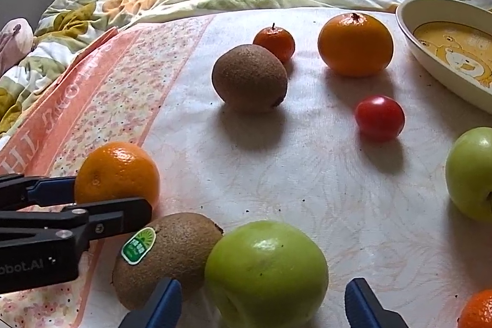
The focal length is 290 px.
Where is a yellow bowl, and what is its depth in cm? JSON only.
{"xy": [477, 54], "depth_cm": 21.0}
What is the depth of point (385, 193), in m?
0.165
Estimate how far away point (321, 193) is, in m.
0.173
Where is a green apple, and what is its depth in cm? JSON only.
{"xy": [265, 273], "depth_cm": 10.2}
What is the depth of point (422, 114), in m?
0.189
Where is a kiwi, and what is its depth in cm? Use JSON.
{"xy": [185, 238], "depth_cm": 13.8}
